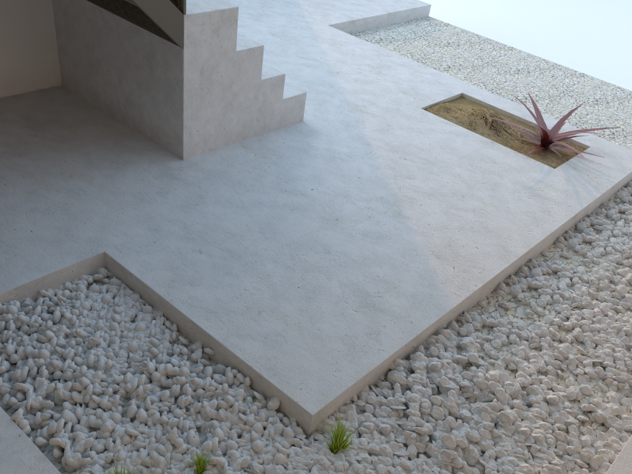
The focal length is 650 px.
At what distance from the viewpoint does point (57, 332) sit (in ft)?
7.77

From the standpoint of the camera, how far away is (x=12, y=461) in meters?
1.91

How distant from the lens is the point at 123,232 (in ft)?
9.43

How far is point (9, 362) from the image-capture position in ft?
7.47

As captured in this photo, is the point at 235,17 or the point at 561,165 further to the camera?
the point at 561,165

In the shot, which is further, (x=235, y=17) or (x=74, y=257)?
(x=235, y=17)

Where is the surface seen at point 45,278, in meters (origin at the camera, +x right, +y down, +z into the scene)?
(-1.07, 0.16, 2.57)

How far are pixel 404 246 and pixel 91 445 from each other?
169cm

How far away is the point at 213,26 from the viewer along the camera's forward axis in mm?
3252

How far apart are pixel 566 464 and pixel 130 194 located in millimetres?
2241

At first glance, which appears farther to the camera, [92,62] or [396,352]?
[92,62]

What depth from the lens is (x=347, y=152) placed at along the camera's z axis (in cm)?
384

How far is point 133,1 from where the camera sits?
2.87 metres

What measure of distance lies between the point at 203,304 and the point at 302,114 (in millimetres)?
1874

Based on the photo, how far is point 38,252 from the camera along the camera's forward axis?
2.68 metres

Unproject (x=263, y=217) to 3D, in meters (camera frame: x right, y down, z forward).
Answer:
(-0.25, -0.09, 3.13)

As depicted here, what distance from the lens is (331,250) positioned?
2.97 meters

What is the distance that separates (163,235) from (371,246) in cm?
95

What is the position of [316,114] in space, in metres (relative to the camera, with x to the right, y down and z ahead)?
(0.00, -0.77, 4.23)

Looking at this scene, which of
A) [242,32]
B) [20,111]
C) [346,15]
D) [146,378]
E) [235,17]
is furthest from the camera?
[346,15]

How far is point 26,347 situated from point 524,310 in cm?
212

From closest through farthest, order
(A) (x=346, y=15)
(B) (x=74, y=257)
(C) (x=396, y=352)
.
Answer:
(C) (x=396, y=352)
(B) (x=74, y=257)
(A) (x=346, y=15)

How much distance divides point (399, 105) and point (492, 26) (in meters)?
5.73
